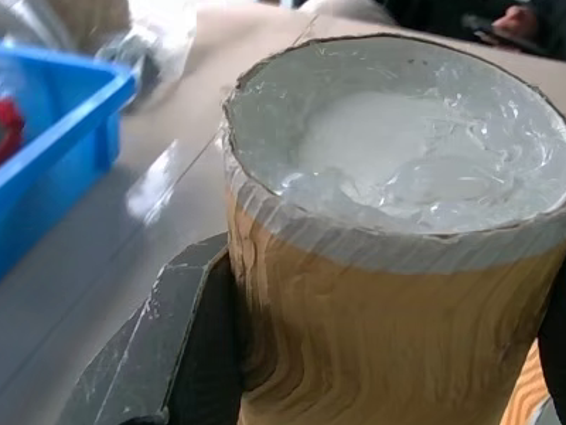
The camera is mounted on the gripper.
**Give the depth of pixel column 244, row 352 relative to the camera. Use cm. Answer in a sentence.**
The picture puts pixel column 244, row 352 at a depth of 8.4 cm.

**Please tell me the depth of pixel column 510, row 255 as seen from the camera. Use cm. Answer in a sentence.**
The distance from the camera to pixel column 510, row 255 is 6.6 cm.

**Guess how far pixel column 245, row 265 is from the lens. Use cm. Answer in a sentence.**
The depth at pixel column 245, row 265 is 7.8 cm.

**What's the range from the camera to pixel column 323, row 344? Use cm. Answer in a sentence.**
Pixel column 323, row 344 sits 7.3 cm from the camera.

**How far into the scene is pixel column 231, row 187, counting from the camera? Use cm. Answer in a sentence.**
The camera is separated from pixel column 231, row 187 by 7.6 cm.

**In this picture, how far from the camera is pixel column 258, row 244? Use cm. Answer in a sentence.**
Along the camera's viewing axis, pixel column 258, row 244 is 7.2 cm out.

